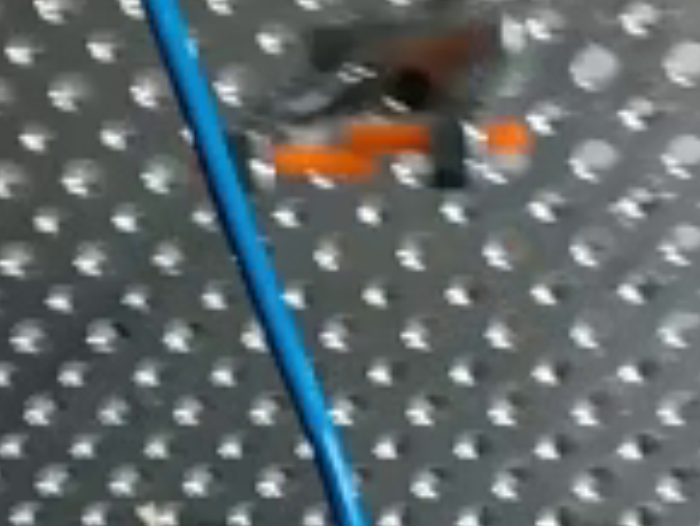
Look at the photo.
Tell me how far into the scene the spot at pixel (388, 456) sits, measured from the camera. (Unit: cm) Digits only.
35.9
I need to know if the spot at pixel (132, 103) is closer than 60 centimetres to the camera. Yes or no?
Yes
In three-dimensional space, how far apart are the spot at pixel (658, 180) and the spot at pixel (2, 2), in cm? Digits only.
15.4
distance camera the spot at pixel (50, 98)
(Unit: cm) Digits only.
34.7
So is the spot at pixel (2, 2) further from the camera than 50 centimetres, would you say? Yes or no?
No
